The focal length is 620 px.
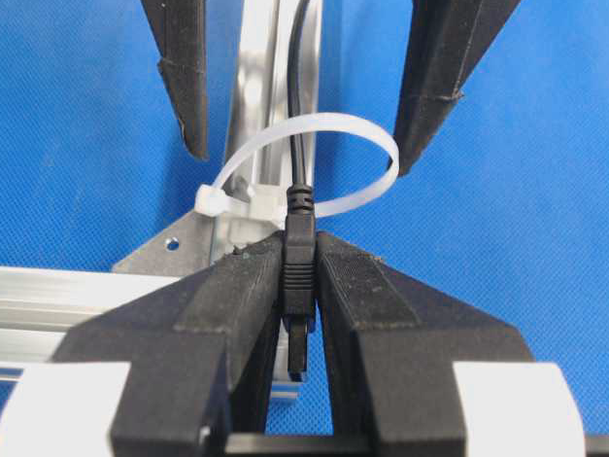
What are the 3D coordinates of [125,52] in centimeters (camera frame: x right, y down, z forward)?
(-7.3, -7.2, 25.0)

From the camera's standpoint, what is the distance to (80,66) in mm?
246

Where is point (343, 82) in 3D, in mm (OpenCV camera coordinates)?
(16, -59, 251)

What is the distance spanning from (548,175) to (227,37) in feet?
0.46

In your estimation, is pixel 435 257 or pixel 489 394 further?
pixel 435 257

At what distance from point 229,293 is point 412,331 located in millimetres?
32

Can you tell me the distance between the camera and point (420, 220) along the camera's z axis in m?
0.23

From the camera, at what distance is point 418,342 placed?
0.238 ft

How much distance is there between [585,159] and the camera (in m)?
0.24

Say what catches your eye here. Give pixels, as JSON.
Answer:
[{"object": "wire", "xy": [299, 257]}]

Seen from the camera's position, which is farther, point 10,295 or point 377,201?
point 377,201

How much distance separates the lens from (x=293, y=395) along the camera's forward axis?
180mm

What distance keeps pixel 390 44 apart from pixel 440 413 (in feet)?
0.73

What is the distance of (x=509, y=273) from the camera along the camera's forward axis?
0.721 ft

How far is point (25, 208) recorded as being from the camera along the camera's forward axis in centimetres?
21.8

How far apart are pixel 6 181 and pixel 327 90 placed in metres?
0.13

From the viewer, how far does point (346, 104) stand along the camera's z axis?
0.25m
